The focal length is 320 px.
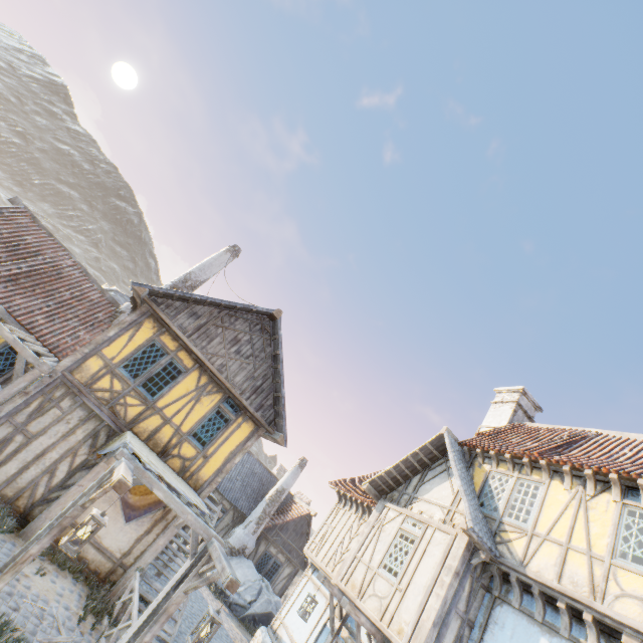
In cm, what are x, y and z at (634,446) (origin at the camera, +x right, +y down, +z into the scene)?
(939, 375, 965)

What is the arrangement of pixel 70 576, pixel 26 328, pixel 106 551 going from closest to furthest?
pixel 70 576 < pixel 106 551 < pixel 26 328

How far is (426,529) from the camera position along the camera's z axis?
380 inches

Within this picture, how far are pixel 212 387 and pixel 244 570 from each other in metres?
13.7

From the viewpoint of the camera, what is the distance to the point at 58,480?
8.66m

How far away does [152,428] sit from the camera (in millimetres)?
9867

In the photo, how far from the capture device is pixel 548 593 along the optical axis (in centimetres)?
727

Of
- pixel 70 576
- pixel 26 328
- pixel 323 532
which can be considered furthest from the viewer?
pixel 323 532

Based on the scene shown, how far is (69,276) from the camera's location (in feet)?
43.9

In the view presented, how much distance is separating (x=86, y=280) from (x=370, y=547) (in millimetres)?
15322

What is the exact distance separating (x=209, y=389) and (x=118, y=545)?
4794mm

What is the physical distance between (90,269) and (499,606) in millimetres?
88585

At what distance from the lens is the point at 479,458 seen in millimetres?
10828

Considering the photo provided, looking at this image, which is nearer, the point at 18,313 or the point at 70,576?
the point at 70,576

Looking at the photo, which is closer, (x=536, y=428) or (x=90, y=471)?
(x=90, y=471)

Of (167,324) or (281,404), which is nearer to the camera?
(167,324)

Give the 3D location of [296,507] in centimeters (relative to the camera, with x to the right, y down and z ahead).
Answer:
(-177, 1341, 2312)

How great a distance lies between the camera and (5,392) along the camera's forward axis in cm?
844

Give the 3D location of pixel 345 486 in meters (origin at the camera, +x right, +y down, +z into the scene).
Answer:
(1.16, 8.12, 15.80)

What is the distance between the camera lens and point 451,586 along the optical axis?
8.02 m

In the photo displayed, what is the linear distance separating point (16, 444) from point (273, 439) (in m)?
6.98

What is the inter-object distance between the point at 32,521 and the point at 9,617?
3.17m

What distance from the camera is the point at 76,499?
6.36m
